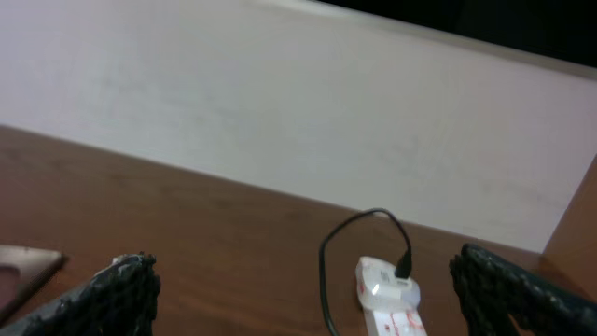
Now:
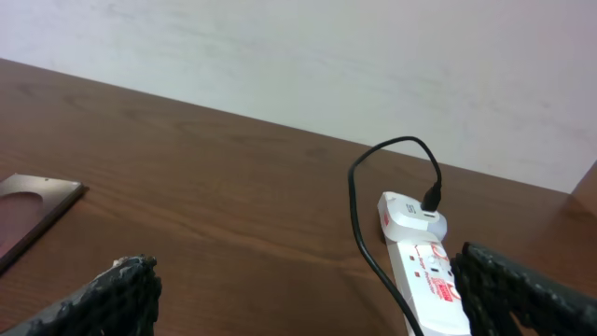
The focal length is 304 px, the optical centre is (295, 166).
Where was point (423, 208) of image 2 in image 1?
[396, 275]
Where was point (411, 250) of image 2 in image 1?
[387, 318]
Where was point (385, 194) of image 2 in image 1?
[362, 260]
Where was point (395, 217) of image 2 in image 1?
[370, 285]
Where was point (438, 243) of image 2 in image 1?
[413, 310]
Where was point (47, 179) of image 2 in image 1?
[26, 251]
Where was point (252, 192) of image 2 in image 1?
[232, 259]
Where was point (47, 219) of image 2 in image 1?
[22, 294]
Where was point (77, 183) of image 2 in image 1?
[57, 253]
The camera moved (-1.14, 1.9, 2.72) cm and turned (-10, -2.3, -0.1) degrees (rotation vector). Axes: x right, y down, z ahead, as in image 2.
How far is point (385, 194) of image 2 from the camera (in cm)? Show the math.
Same point in image 1: (362, 260)
Lens distortion: small
With the camera's turn undone = (362, 260) rotated by (10, 2.3, 0.1) degrees = (372, 205)
Parallax in x = 372 − 385 = -13 px
Pixels from centre = 372 − 295 = 77 px
Depth = (focal length × move right − pixels from centre × move ahead) / parallax = (304 × (-1.14) − 77 × 2.72) / (-13) = (-346.56 − 209.44) / (-13) = -556 / (-13) = 42.8 cm
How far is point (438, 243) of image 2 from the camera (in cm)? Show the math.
Same point in image 1: (413, 310)
Lens distortion: small
With the camera's turn undone = (413, 310) rotated by (10, 2.3, 0.1) degrees = (419, 251)
Parallax in x = 419 − 438 = -19 px
Pixels from centre = 419 − 295 = 124 px
Depth = (focal length × move right − pixels from centre × move ahead) / parallax = (304 × (-1.14) − 124 × 2.72) / (-19) = (-346.56 − 337.28) / (-19) = -683.84 / (-19) = 36.0 cm
